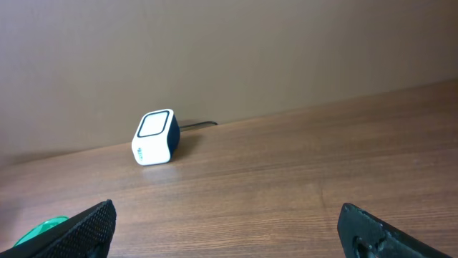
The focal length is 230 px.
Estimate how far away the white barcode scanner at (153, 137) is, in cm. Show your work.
Real size ≈ 11.5 cm
Endpoints: (132, 141), (180, 133)
Apparent size = √((180 - 132)² + (141 - 133)²) = 49 px
Distance from the camera = focal length × real size / apparent size = 230 × 11.5 / 49 = 54.0 cm
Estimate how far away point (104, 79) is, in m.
0.61
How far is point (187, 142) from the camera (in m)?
0.60
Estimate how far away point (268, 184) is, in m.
0.38
